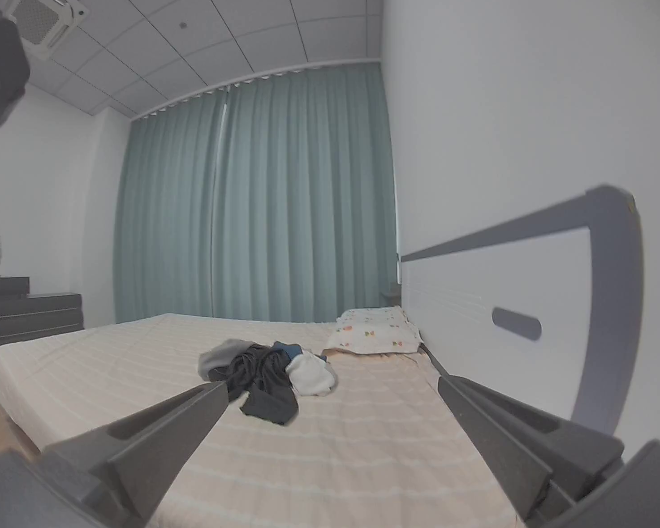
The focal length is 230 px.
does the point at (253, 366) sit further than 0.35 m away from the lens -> yep
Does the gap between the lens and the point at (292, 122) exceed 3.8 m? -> nope
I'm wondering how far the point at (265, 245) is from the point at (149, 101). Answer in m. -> 2.54 m
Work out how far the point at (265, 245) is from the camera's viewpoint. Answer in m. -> 2.01 m
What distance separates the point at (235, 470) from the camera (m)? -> 0.33 m
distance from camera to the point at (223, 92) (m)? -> 2.12 m
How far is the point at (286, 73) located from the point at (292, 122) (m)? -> 0.68 m
